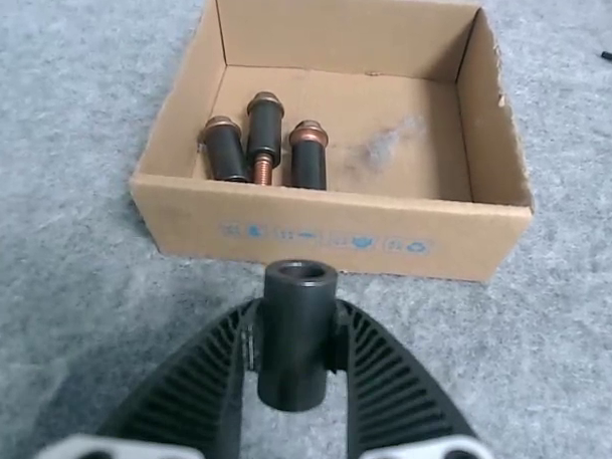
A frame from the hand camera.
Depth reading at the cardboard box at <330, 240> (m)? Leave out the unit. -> 0.19
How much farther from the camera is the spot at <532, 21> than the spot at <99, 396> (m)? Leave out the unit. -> 0.16
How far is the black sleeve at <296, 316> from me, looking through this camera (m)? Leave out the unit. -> 0.11
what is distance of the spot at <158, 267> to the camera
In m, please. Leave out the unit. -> 0.21
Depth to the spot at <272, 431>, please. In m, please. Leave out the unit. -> 0.17
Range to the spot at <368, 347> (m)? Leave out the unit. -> 0.11
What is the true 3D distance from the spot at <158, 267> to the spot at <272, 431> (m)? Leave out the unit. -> 0.09
